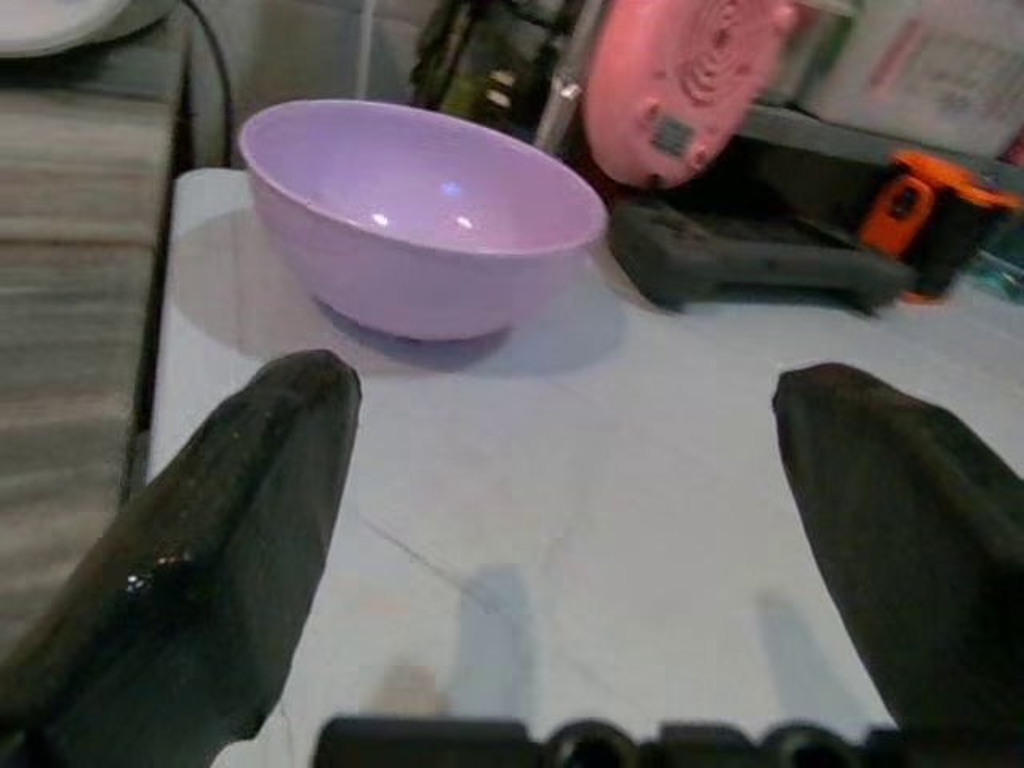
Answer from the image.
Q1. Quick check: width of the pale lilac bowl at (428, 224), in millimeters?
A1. 119 mm

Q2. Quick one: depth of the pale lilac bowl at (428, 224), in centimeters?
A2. 31 cm

